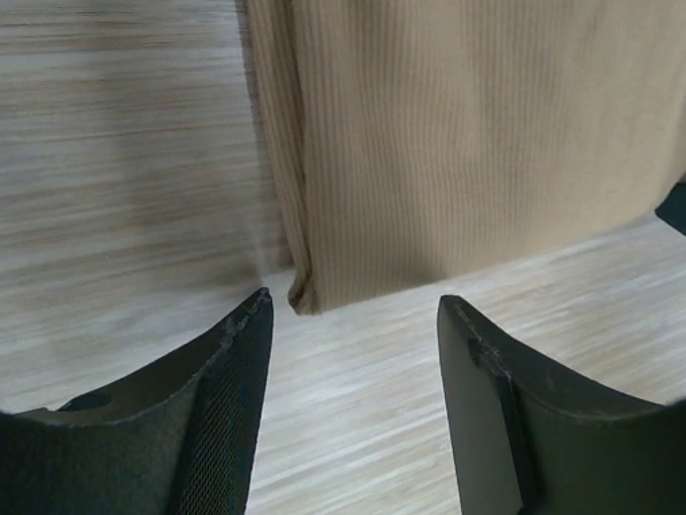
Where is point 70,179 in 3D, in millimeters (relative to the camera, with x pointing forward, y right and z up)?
(116, -59, 17)

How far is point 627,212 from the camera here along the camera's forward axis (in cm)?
16.7

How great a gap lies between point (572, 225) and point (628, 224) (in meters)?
0.07

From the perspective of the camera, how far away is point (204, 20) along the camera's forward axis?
0.11m

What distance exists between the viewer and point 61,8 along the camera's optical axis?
100 millimetres

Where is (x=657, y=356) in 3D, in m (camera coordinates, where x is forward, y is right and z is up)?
(0.286, 0.175, -0.055)

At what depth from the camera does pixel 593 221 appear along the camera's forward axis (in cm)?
16.2

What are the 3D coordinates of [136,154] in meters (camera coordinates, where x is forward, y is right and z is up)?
(0.119, -0.046, 0.023)

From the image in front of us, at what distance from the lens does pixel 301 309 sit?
14.3 cm

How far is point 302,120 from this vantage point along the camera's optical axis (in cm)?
12.2

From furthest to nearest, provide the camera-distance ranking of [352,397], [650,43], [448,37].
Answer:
[352,397], [650,43], [448,37]

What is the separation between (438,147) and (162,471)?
92 mm

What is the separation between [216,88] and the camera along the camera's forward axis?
0.12m

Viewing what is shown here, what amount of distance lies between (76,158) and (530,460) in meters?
0.10

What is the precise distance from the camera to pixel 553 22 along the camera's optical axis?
0.12 meters

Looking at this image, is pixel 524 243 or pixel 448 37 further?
pixel 524 243

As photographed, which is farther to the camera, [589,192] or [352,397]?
[352,397]

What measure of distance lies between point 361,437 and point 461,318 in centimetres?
10.7

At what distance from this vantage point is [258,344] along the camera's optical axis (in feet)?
0.41

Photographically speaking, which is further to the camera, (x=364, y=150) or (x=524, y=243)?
(x=524, y=243)

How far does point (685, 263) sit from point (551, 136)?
162 mm

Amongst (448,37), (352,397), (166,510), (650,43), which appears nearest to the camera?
(166,510)

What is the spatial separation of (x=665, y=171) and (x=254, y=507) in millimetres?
187
